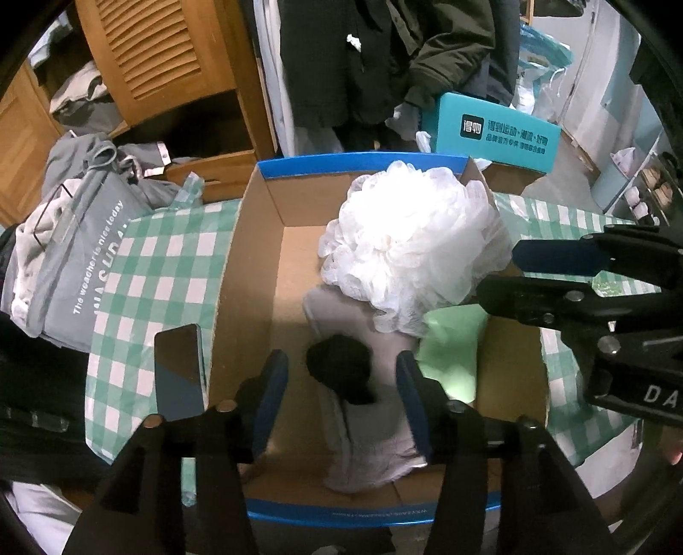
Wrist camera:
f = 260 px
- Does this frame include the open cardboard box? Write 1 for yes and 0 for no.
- 1
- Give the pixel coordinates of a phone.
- (177, 376)
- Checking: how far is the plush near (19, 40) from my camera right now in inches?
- not in this picture
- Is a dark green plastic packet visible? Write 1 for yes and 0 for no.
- 0
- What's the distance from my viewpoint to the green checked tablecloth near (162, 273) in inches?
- 12.6 inches
